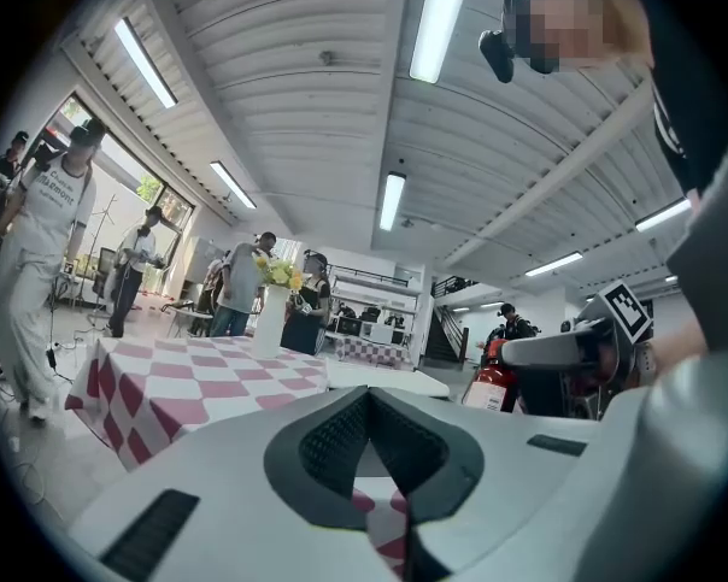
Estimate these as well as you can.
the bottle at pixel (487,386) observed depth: 13.7 cm
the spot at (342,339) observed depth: 217.8 cm
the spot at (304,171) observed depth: 241.5 cm
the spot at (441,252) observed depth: 398.0 cm
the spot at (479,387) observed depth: 14.4 cm
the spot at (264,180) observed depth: 264.8 cm
